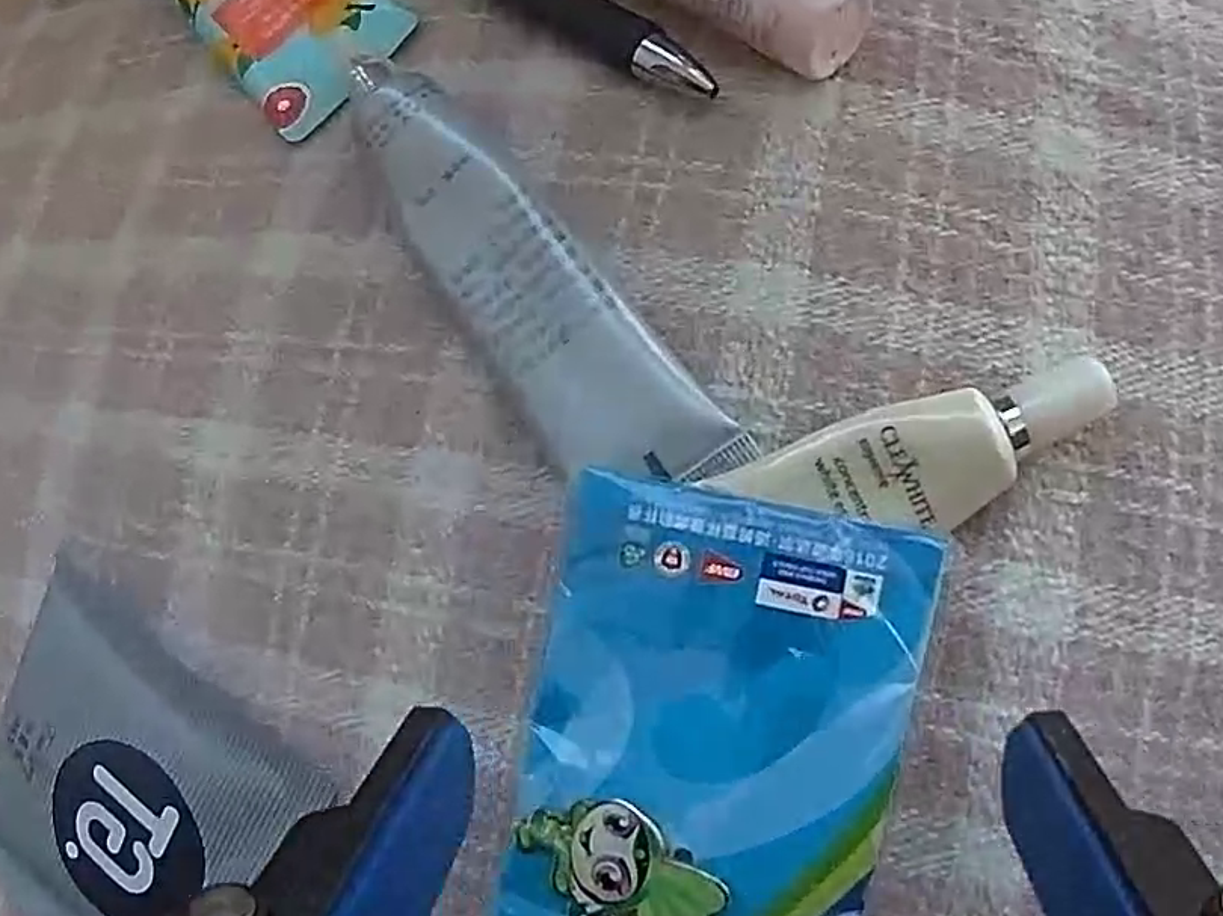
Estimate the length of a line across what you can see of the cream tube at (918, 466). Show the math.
Actual span ~ 1.9 cm
Edges: (902, 403), (934, 529)
Apparent span = sqrt((934 - 902)**2 + (529 - 403)**2) = 130 px
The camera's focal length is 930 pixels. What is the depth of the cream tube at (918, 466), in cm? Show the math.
Depth = focal length * actual span / apparent span = 930 * 1.9 / 130 = 13.6 cm
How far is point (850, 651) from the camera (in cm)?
12.8
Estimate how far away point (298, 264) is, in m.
0.163
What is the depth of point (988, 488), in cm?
13.1
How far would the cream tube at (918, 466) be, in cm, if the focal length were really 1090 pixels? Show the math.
Depth = focal length * actual span / apparent span = 1090 * 1.9 / 130 = 15.9 cm
